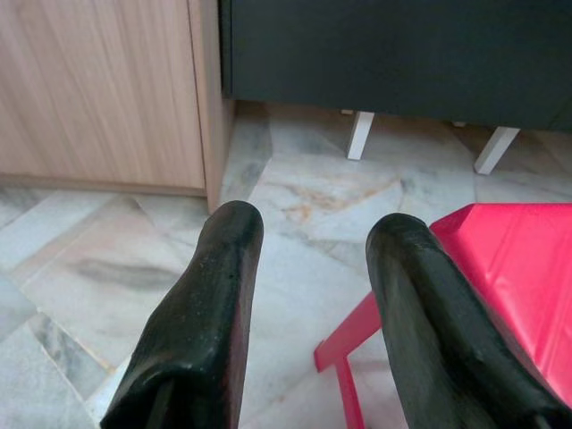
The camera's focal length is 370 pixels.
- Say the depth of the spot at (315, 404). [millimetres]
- It's 595 millimeters away.
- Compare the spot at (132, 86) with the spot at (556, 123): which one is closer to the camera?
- The spot at (132, 86).
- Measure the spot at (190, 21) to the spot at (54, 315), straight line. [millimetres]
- About 561 millimeters, straight-line.
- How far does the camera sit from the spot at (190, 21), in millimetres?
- That's 525 millimeters.
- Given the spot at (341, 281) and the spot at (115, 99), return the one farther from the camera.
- The more distant is the spot at (341, 281).
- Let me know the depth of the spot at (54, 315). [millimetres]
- It's roughly 649 millimeters from the lens.
